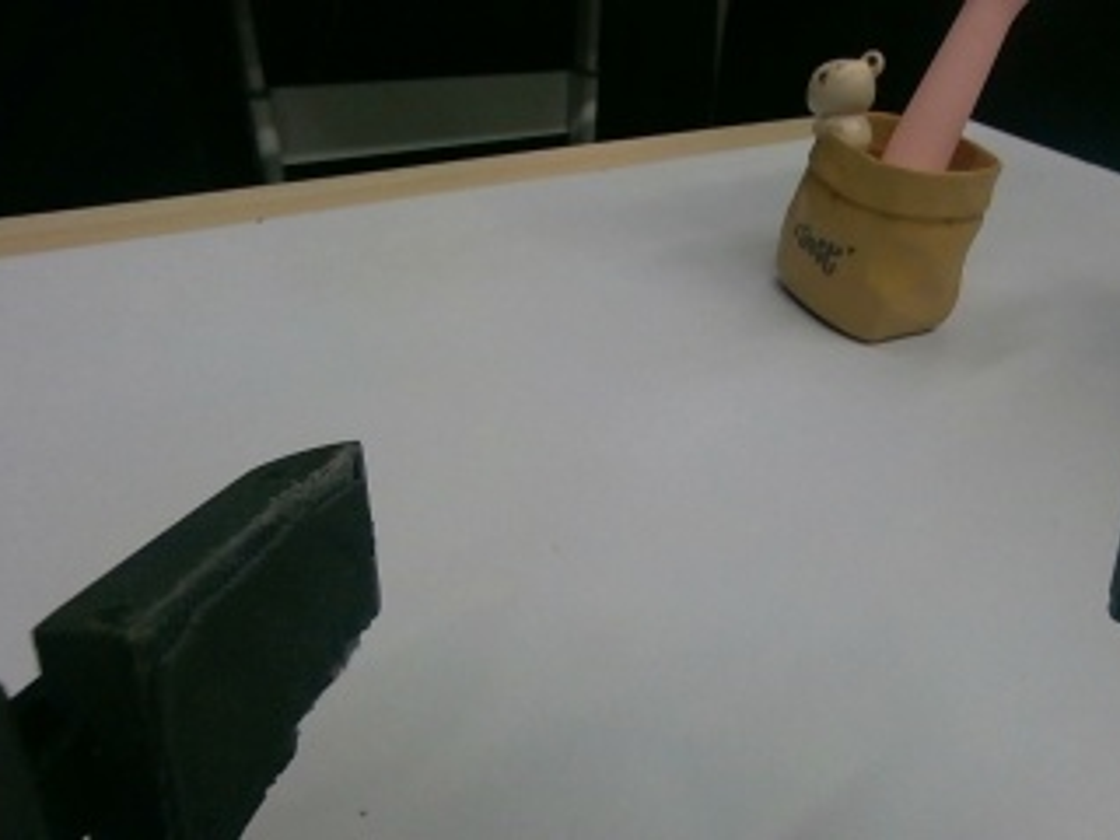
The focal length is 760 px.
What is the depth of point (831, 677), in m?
0.195
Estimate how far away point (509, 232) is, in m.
0.379
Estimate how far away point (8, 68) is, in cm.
107.4
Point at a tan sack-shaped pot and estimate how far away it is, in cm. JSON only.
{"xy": [883, 218], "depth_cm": 29.8}
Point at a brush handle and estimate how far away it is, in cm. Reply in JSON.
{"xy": [929, 127], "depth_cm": 31.5}
